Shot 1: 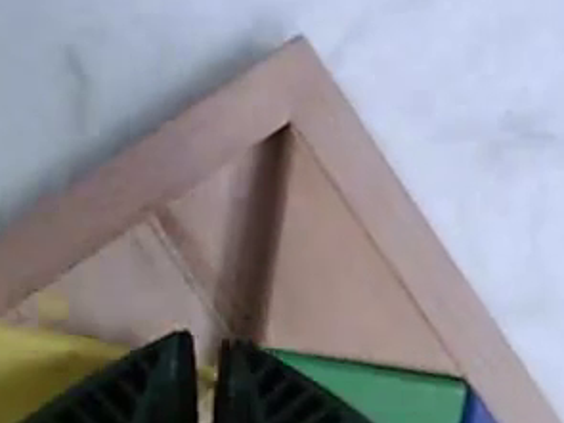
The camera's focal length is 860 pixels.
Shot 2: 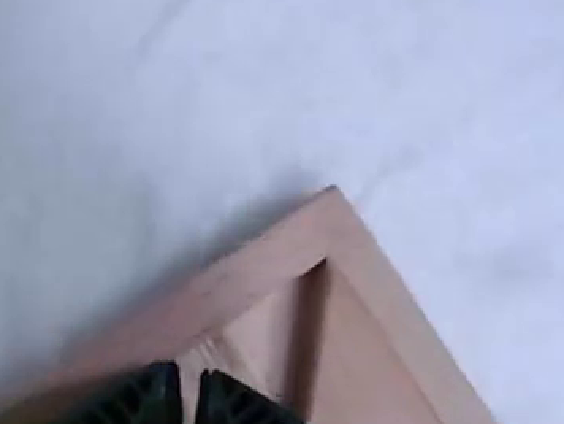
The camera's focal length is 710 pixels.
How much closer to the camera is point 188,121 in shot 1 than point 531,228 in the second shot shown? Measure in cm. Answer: 2.0 cm
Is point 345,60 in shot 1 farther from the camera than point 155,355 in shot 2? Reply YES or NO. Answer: YES
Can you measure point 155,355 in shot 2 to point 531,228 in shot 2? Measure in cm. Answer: 7.8 cm
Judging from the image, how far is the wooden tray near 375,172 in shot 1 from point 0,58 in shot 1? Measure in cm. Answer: 5.8 cm
